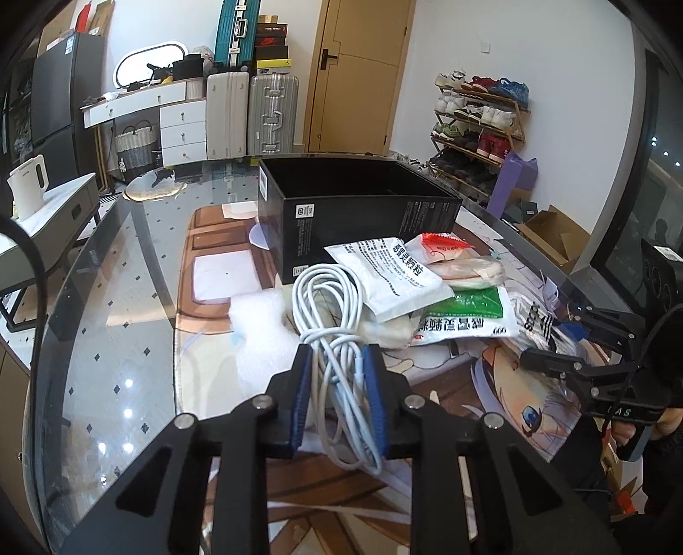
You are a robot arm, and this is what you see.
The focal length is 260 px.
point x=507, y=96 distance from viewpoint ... 0.97 m
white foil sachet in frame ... Yes
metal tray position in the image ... Not in view
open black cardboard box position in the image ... x=363, y=217
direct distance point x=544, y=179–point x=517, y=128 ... 0.36 m
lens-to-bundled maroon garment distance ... No bundled maroon garment visible
